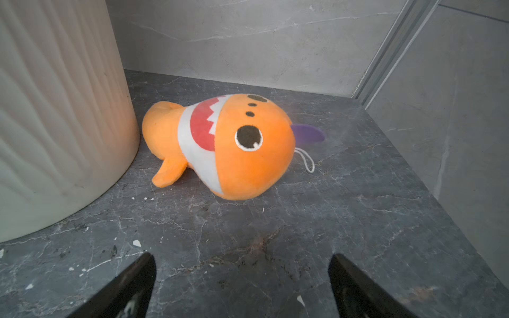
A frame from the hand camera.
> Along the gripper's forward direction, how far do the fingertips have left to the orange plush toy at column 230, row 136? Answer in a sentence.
The forward distance from the fingertips along the tool axis to the orange plush toy at column 230, row 136 is 0.085 m.
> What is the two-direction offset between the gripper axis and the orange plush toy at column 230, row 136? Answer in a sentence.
The in-plane displacement from the gripper axis to the orange plush toy at column 230, row 136 amounts to 0.009 m left and 0.034 m up.
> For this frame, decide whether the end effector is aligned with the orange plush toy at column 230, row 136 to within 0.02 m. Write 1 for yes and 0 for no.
0
